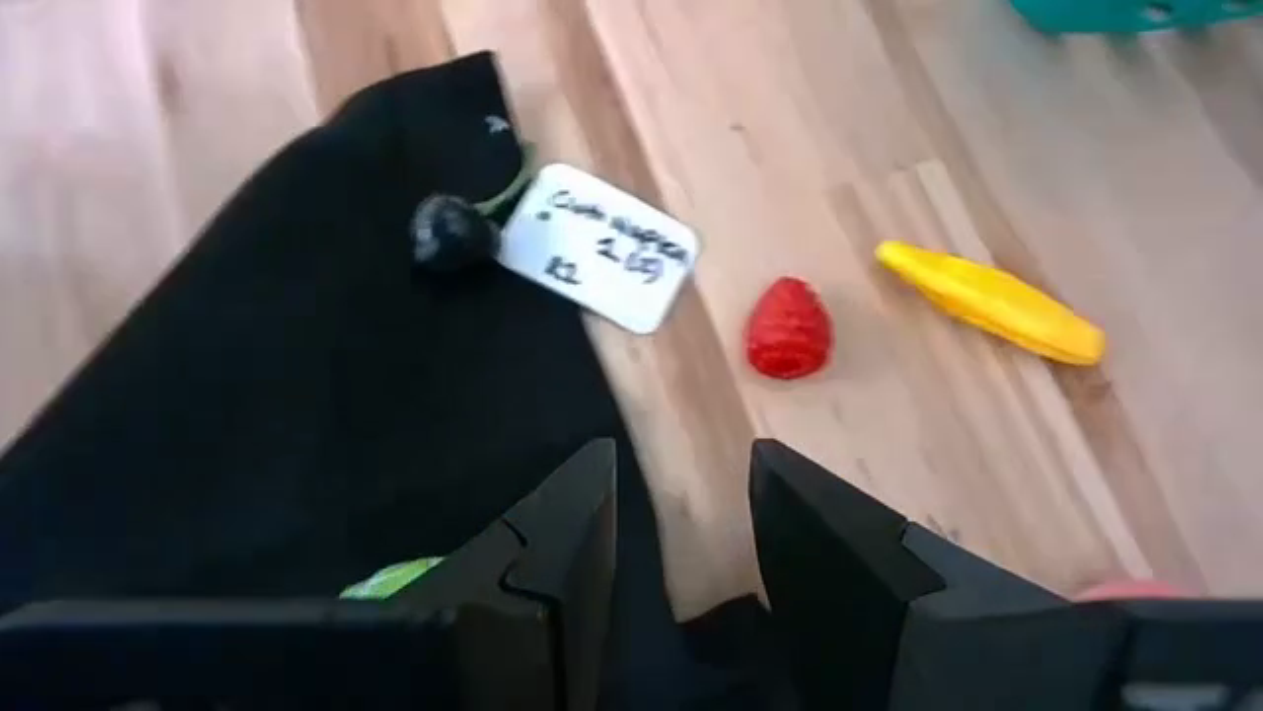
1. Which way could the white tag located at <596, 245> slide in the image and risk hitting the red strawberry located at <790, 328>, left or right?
right
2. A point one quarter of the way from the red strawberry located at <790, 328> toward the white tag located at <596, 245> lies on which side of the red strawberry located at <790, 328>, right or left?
left
